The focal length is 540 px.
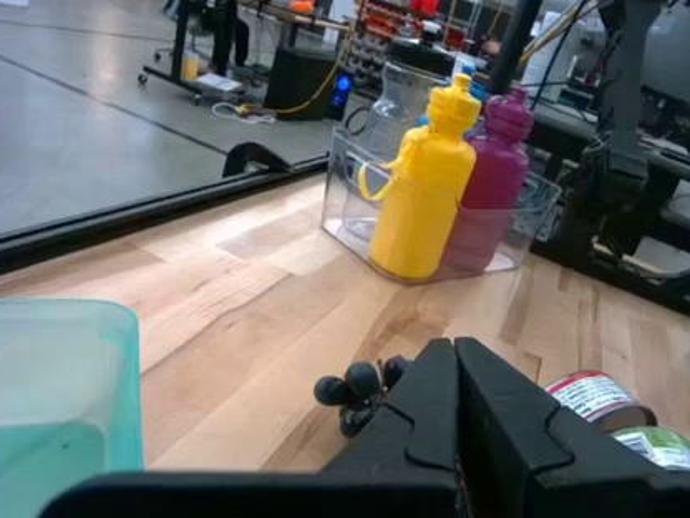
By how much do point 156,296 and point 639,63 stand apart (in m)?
0.630

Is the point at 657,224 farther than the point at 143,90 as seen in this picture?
No

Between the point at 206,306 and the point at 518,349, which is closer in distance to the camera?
the point at 206,306

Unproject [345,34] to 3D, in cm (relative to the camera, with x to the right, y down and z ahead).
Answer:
(1.5, -167.6, 403.6)

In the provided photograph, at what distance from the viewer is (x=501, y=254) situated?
61.8 cm

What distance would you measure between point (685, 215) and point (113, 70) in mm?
4279

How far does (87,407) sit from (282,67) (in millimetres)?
4041

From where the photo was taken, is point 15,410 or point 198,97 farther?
point 198,97

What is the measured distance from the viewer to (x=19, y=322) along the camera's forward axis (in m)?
0.255

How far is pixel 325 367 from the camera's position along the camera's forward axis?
36.8 cm

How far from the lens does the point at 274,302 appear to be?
1.395ft

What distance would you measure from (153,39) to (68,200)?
380.8 centimetres

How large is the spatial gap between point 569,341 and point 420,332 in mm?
166

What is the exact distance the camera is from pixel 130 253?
1.444ft

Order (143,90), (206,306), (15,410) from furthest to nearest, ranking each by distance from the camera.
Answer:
(143,90)
(206,306)
(15,410)

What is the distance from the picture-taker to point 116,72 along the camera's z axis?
166.05 inches

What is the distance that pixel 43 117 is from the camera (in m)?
3.034

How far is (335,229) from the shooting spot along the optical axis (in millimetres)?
572

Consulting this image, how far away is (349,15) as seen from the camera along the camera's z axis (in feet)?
14.046

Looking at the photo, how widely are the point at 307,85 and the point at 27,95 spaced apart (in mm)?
1808

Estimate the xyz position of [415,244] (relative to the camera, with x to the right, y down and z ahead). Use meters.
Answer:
(0.069, -0.014, 0.513)

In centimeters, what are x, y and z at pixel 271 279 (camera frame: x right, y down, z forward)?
(-6.0, 1.7, 45.7)

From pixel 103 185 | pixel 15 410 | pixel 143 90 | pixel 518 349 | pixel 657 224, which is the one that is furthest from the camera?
pixel 143 90
